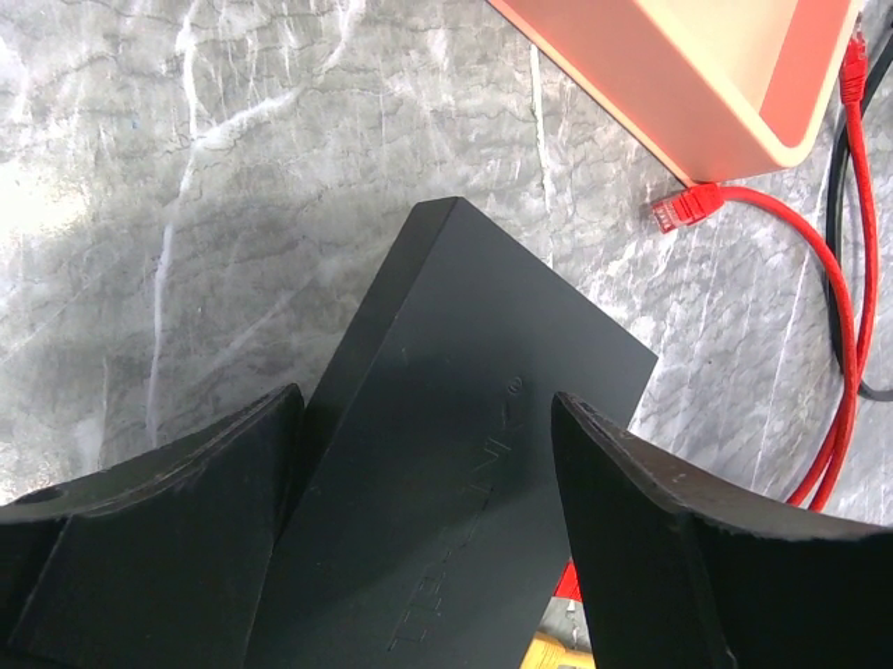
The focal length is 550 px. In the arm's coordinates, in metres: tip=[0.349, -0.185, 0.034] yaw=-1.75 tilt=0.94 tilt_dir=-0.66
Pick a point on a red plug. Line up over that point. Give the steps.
Red plug: at (687, 208)
Spot straight below the gripper: (422, 402)
Gap right in the image ≈ 0.116 m
Gap up in the image ≈ 0.064 m
Image right, in the arm's axes = (cos(yaw), sin(yaw)) = (cos(-1.75), sin(-1.75)) = (-0.178, -0.984)
Image up, in the arm's axes = (-sin(yaw), cos(yaw)) = (0.984, -0.178)
Move = gap right · image right + gap up · image up = 0.116 · (-0.178, -0.984) + 0.064 · (0.984, -0.178) = (0.042, -0.126) m
Target = tip + move = (0.349, -0.185) + (0.042, -0.126) = (0.391, -0.311) m
Length of the move = √(0.042² + (-0.126)²) = 0.133 m
Lined up before moving (within 0.02 m)? 0.133 ≥ 0.02, so no
